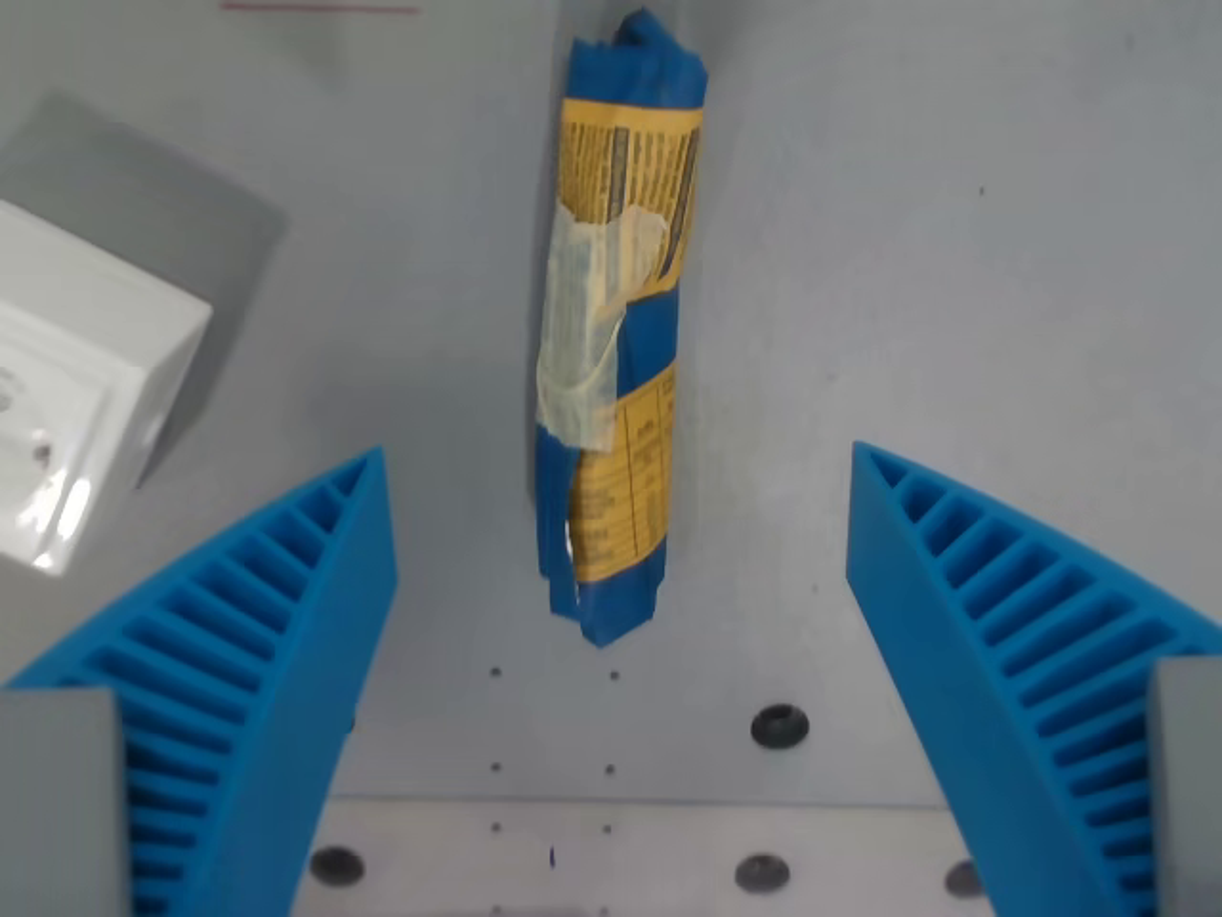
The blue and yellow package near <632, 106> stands 4 centimeters high.
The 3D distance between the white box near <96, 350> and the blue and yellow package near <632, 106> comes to 13 centimeters.
